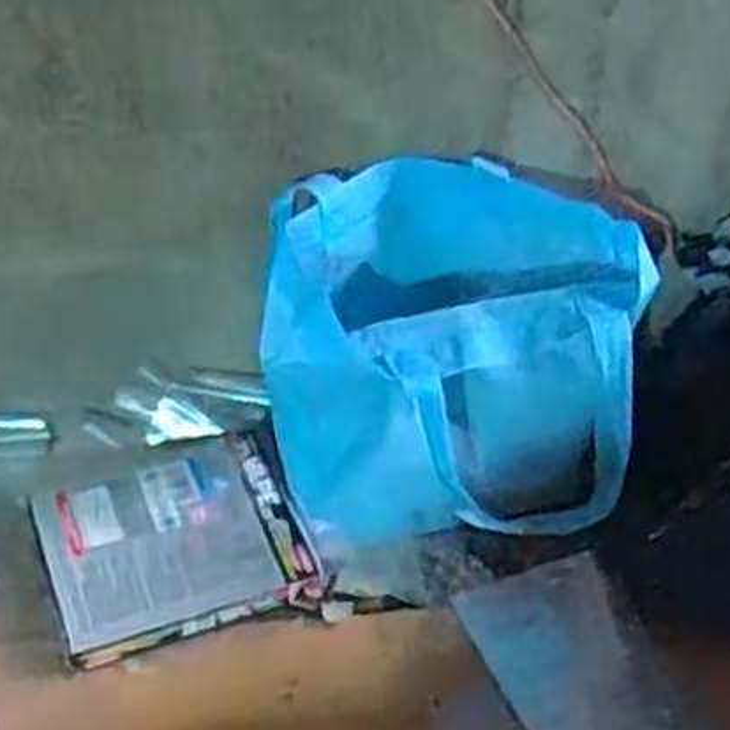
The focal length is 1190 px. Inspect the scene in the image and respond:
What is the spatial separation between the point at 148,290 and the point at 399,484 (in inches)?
8.77

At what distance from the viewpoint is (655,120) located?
0.77m

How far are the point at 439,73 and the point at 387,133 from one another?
0.169 ft

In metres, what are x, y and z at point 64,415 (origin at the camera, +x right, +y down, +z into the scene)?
(-0.223, 0.038, 0.892)

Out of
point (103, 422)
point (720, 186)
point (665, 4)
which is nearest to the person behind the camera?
point (665, 4)

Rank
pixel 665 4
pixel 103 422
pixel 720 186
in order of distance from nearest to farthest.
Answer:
pixel 665 4
pixel 720 186
pixel 103 422

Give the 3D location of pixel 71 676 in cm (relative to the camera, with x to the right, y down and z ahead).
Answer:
(-18.3, 19.4, 73.6)

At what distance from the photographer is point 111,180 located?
0.77m

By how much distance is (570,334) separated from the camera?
729 mm

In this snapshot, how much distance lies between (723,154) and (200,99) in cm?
34.4

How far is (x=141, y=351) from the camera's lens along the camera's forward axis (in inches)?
34.07

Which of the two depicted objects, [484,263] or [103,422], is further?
[103,422]

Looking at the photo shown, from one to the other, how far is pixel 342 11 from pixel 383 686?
1.334 feet

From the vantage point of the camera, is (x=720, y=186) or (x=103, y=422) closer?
(x=720, y=186)

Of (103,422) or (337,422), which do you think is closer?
(337,422)

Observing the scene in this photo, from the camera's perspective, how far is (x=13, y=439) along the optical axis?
89.3cm

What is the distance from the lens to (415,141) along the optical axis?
769 millimetres

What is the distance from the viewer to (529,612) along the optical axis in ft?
2.55

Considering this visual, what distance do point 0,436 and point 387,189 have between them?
35.3cm

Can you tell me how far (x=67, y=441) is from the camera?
2.888ft

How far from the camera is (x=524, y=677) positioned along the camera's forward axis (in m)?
0.74

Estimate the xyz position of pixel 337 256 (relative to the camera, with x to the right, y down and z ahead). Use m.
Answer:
(-0.018, -0.071, 0.794)

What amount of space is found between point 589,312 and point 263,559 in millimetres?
262
